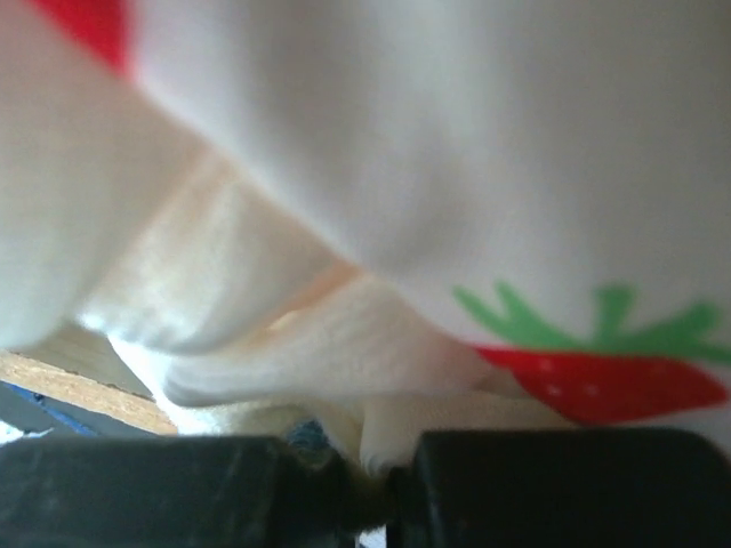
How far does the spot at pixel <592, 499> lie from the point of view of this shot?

3.1 cm.

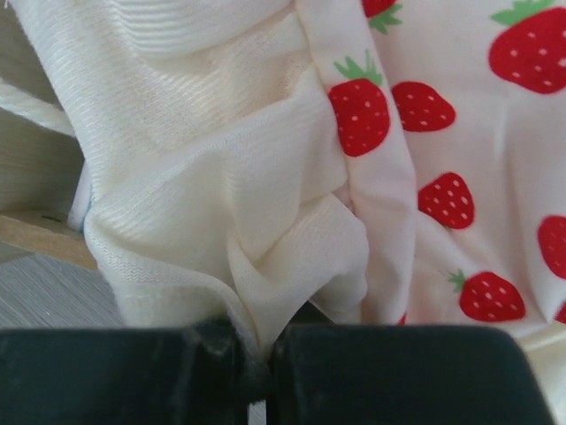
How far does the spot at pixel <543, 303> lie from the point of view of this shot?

9.5 cm.

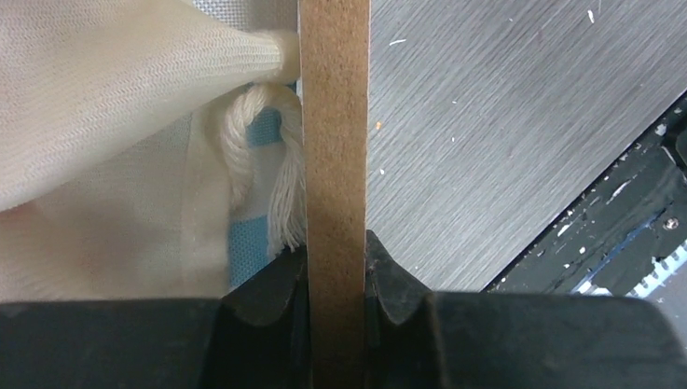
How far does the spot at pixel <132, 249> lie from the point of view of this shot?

20.4 cm.

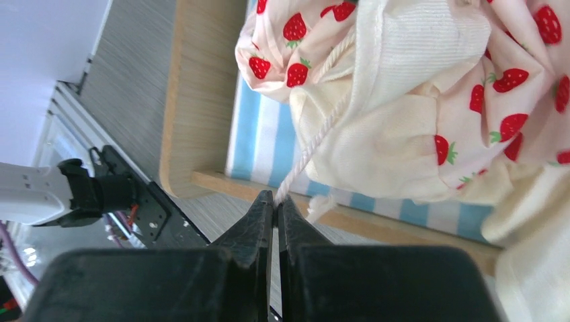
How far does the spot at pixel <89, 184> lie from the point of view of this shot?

43.1 cm.

